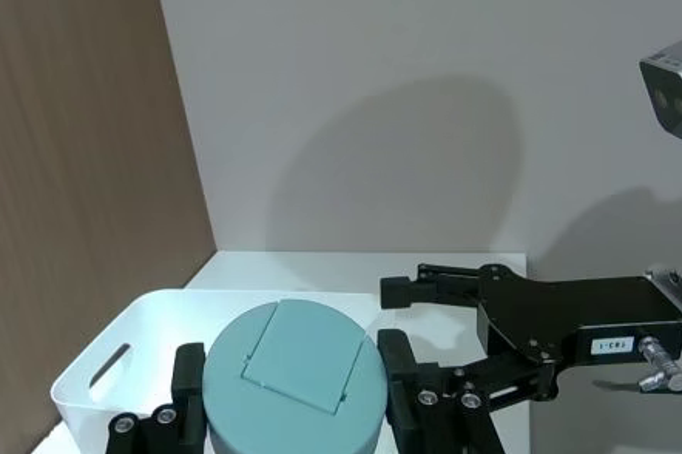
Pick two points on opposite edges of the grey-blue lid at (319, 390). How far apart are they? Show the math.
Physical size ≈ 4.9 cm
Edges: (204, 405), (384, 382)
Size in pixels = √((384 - 204)² + (405 - 382)²) = 181 px
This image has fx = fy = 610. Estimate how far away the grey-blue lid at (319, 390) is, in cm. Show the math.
Distance from the camera = focal length × physical size / size in pixels = 610 × 4.9 / 181 = 16.5 cm
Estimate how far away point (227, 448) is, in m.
0.16
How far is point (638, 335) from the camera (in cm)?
30.1
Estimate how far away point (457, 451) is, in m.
0.15
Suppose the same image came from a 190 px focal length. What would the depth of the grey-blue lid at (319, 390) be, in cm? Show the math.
Distance from the camera = focal length × physical size / size in pixels = 190 × 4.9 / 181 = 5.1 cm
